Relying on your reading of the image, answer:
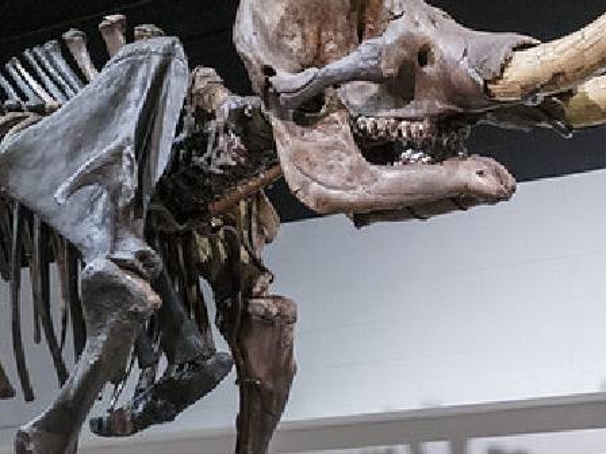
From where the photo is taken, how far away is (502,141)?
587cm

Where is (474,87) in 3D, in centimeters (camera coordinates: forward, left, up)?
(383, -35, 28)

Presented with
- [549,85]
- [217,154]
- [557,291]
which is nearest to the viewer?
[549,85]

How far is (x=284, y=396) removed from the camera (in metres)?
4.71

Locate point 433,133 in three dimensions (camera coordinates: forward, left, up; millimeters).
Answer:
(3979, -275, 198)

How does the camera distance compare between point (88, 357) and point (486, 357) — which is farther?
point (486, 357)

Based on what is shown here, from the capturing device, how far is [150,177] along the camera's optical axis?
4368mm

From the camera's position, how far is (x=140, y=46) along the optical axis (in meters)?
4.49

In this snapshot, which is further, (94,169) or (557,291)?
(557,291)

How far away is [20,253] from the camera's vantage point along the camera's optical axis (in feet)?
15.9

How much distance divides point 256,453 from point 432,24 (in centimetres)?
127

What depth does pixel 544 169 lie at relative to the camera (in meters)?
5.76

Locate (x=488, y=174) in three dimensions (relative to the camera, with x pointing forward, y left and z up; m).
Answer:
(3.84, -0.38, 0.11)

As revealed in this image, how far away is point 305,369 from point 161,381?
4.45 feet

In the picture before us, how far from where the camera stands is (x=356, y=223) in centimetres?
406

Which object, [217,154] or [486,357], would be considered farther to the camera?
[486,357]

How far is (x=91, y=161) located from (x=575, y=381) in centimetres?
181

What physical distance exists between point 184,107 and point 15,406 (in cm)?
259

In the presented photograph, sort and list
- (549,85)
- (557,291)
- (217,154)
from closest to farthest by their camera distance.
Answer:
(549,85)
(217,154)
(557,291)

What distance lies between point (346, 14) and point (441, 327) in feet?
5.67

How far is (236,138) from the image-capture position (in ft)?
14.5

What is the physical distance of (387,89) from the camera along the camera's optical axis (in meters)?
4.02

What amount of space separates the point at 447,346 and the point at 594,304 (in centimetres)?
50
